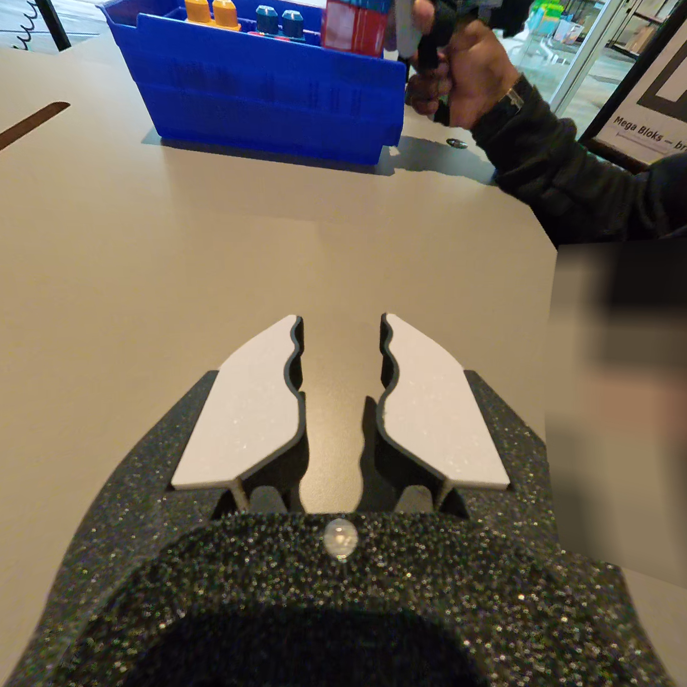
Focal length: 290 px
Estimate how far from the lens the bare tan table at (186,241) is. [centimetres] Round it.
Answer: 25 centimeters
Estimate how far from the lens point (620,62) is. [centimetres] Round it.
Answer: 362 centimeters
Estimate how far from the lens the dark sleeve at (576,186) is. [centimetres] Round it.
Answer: 35 centimeters
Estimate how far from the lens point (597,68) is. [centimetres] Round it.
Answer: 348 centimeters
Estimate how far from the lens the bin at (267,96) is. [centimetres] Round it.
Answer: 30 centimeters
